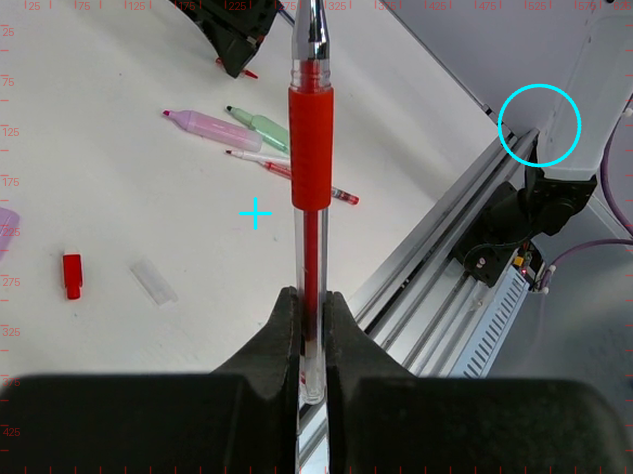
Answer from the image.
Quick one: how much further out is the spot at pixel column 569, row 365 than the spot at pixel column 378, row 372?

456 millimetres behind.

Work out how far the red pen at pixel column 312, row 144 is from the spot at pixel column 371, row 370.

They're about 51 millimetres apart.

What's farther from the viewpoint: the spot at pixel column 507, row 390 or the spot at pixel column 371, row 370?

The spot at pixel column 371, row 370 is further.

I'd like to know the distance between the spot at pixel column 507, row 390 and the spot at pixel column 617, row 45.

Best guess: 419 millimetres.

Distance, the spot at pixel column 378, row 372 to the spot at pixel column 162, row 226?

Close to 339 millimetres.

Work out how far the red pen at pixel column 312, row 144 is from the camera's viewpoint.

It's about 97 millimetres away.

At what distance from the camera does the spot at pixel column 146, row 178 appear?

I'd estimate 394 millimetres.

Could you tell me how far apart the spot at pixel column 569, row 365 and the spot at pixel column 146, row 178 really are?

They're about 550 millimetres apart.

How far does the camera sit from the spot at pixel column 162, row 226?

It's 379 millimetres away.

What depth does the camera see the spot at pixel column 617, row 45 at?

Close to 340 millimetres.

